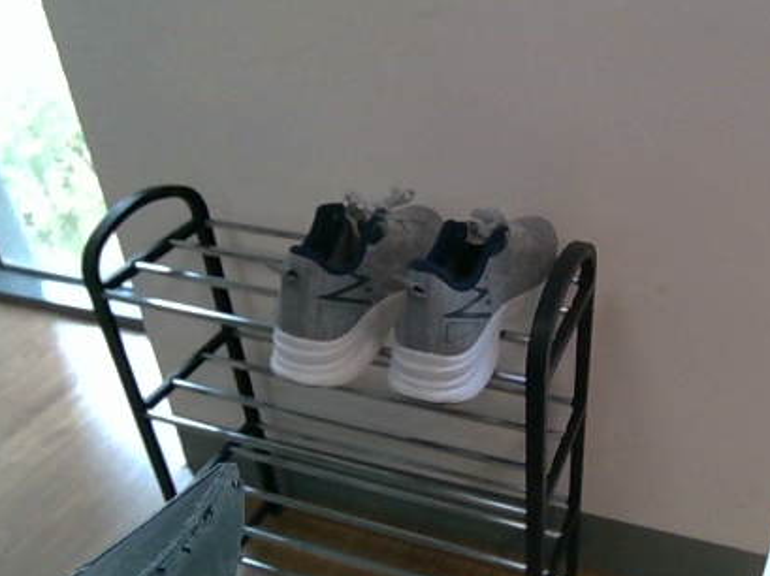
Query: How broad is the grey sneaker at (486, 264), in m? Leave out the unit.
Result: 0.082
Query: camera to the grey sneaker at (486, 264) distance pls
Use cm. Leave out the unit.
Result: 56.5
